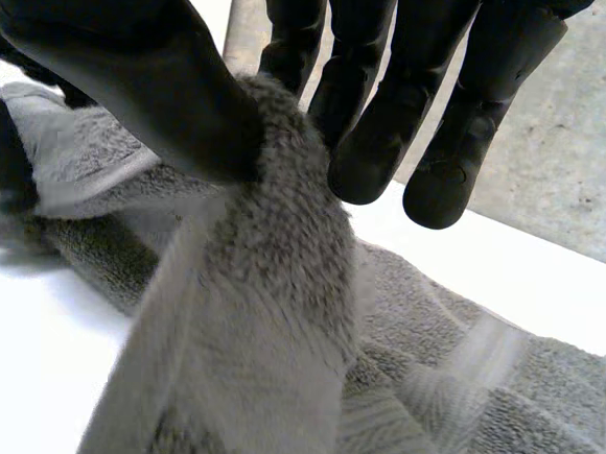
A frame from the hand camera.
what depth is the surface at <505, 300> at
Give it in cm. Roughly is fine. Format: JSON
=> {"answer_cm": 45}
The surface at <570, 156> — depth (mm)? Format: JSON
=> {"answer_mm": 600}
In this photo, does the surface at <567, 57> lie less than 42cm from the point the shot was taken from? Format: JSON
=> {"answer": false}
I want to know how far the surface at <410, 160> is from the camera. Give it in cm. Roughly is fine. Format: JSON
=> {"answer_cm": 74}
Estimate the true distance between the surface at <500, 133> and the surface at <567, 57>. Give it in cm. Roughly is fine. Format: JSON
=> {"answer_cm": 13}
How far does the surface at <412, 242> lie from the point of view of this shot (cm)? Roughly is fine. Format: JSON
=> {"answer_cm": 54}
